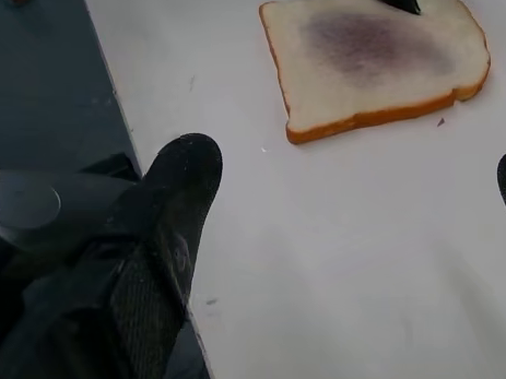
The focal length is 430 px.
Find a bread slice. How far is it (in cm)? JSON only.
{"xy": [362, 62], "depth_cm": 26.0}
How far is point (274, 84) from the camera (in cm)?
26.6
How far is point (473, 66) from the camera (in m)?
0.259
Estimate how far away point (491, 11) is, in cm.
30.2
